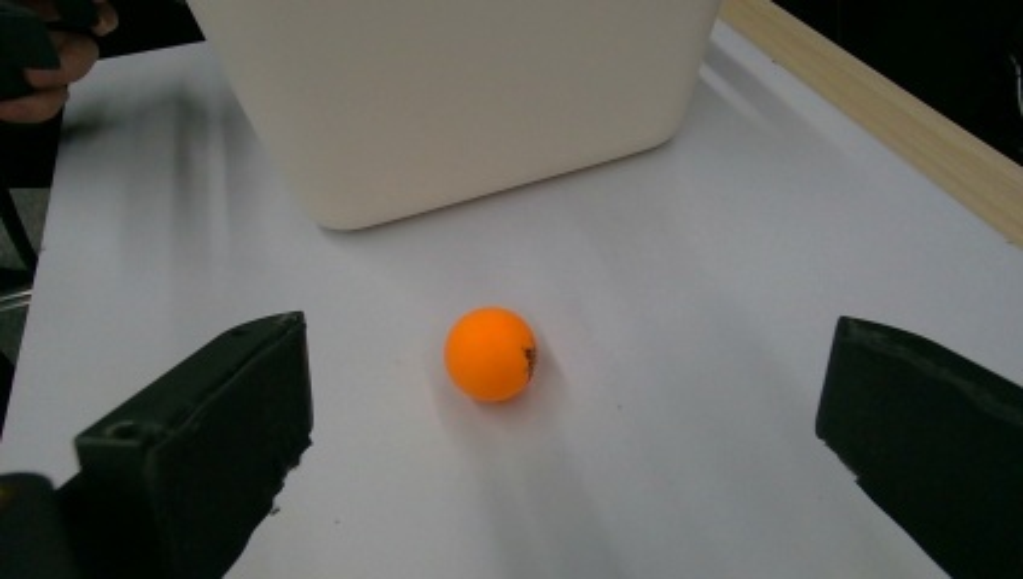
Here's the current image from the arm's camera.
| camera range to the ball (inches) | 8 |
